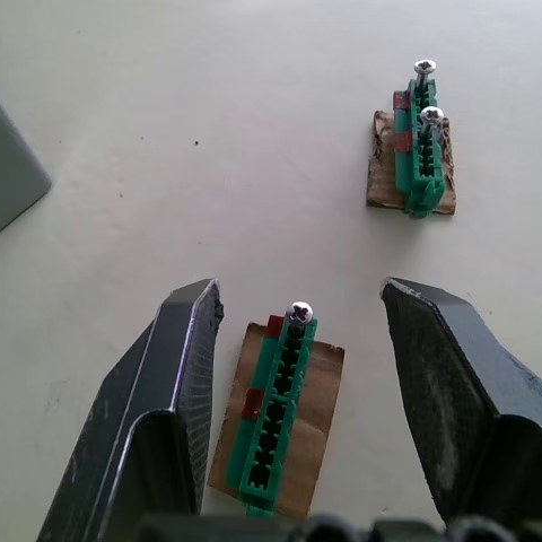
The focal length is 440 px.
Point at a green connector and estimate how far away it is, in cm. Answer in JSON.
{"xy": [255, 465], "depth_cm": 10.1}
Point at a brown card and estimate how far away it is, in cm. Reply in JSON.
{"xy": [317, 400], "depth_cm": 11.2}
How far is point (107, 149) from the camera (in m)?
0.163
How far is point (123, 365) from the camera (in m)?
0.070
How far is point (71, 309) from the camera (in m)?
0.134
